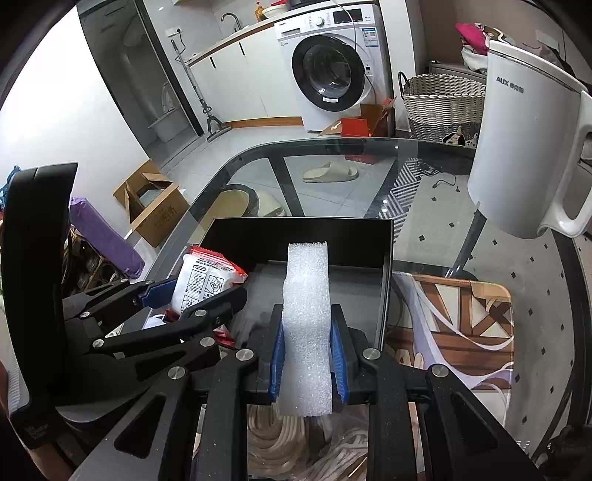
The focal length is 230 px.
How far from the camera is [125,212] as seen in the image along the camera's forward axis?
3.585ft

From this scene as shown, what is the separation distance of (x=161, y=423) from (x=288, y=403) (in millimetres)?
64

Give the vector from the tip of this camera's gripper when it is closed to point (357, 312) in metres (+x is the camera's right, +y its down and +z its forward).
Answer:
(0.047, 0.016, 0.075)

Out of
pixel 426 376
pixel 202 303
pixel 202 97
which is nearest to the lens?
pixel 426 376

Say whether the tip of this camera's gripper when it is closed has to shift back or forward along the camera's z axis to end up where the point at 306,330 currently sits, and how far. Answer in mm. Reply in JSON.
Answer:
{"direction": "back", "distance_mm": 21}

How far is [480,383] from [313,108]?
1.497 m

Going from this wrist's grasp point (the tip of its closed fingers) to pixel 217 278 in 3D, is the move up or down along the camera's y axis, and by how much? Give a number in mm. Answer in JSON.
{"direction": "up", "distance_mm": 21}

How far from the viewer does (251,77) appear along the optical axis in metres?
1.295

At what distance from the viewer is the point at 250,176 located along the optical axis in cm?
45.5

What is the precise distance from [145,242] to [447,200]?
1545mm

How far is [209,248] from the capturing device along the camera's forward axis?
0.214 m

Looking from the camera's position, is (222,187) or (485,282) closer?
(485,282)

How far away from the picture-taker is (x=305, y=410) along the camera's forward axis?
9.0cm

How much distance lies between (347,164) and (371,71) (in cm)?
91.5

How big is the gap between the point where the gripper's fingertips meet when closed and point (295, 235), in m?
0.097

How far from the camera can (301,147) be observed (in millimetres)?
449

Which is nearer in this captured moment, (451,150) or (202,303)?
(202,303)

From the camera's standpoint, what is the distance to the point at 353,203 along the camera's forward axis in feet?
1.055

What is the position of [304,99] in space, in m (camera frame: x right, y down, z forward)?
(-0.016, -0.984, 1.183)

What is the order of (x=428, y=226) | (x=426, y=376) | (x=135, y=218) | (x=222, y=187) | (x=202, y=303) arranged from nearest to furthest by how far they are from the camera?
(x=426, y=376) < (x=202, y=303) < (x=428, y=226) < (x=222, y=187) < (x=135, y=218)

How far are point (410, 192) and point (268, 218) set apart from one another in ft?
0.714

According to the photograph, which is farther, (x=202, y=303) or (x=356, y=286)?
(x=356, y=286)

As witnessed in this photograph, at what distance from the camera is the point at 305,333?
10.8 centimetres

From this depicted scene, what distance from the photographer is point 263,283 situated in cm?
24.8

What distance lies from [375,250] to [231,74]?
6.476 ft

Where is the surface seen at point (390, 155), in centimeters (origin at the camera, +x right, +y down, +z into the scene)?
(15.1, -18.0, 35.9)

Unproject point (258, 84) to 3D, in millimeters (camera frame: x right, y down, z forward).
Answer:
(-367, -1305, 1329)
